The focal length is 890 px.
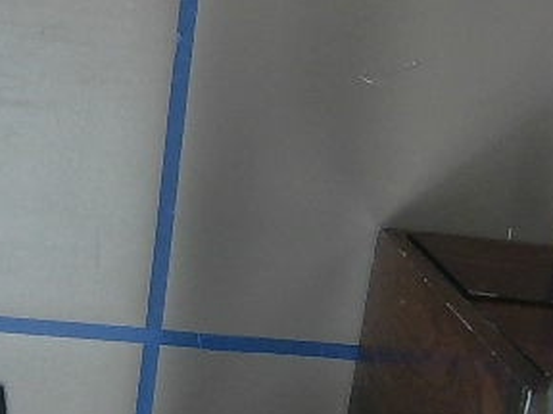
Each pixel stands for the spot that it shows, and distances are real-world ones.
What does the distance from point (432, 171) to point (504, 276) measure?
0.287 feet

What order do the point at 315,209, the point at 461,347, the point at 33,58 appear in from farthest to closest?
the point at 315,209
the point at 33,58
the point at 461,347

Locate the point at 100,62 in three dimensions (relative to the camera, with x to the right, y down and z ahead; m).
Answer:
(-0.097, -0.080, 0.483)

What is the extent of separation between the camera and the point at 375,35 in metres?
0.499

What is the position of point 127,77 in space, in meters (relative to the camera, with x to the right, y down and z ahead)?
(-0.083, -0.072, 0.487)

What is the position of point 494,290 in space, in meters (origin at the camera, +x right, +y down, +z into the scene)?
(0.102, 0.039, 0.432)

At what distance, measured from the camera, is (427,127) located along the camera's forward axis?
514 mm

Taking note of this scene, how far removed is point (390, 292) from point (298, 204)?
7.2cm

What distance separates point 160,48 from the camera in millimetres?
485

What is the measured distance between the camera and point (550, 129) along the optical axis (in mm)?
524

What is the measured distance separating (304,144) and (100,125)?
116 millimetres

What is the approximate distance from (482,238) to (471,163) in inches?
1.78

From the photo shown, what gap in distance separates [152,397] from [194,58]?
20.2cm

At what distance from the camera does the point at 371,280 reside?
525mm

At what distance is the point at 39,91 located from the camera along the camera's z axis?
483 mm

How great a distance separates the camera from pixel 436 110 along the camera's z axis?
513mm

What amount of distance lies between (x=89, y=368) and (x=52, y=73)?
0.174m

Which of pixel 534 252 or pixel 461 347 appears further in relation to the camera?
pixel 534 252

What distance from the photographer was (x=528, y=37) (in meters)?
0.510

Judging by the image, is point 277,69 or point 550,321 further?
point 277,69

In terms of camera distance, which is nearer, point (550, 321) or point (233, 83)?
point (550, 321)

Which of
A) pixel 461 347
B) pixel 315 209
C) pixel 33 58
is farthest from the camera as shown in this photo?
pixel 315 209

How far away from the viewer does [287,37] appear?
493 mm
